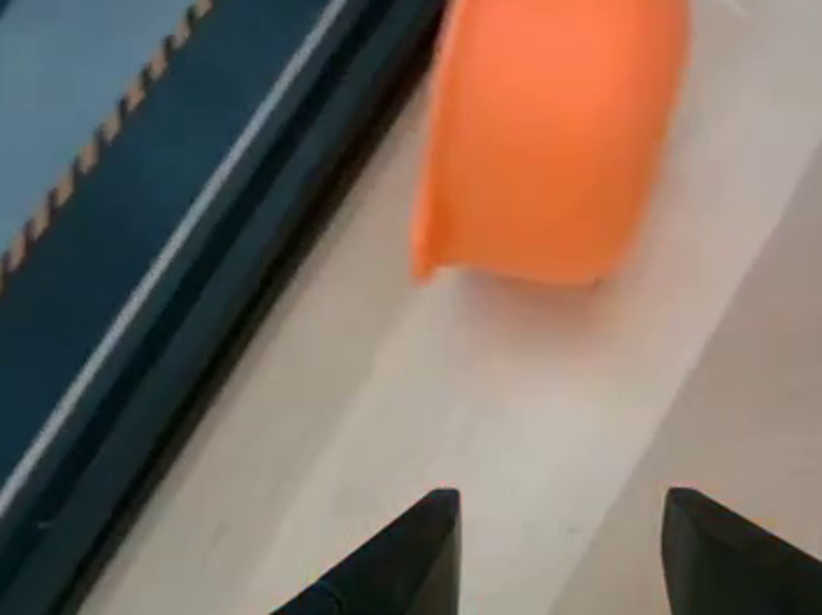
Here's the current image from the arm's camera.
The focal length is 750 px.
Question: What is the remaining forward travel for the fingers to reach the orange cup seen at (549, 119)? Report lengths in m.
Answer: 0.044 metres.

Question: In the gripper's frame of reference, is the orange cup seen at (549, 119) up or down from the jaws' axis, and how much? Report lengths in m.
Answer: 0.054 metres up.

